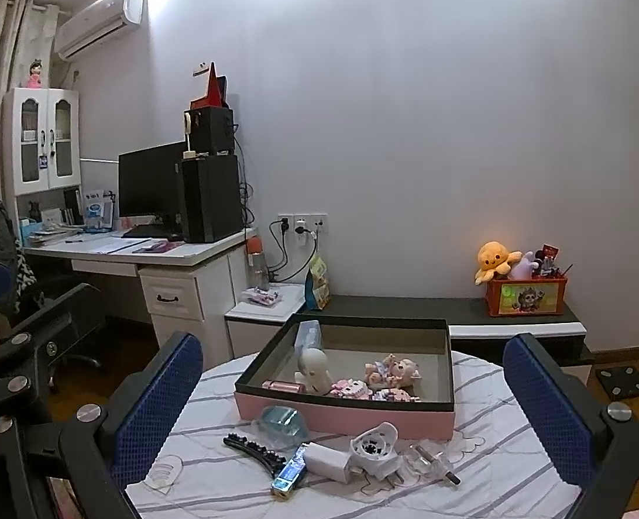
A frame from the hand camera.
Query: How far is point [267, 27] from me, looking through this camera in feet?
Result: 4.8 ft
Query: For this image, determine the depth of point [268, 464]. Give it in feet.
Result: 1.2 ft
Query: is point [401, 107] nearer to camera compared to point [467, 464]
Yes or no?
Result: no
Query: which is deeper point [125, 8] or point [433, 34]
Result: point [125, 8]
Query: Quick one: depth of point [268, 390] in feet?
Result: 1.4 ft
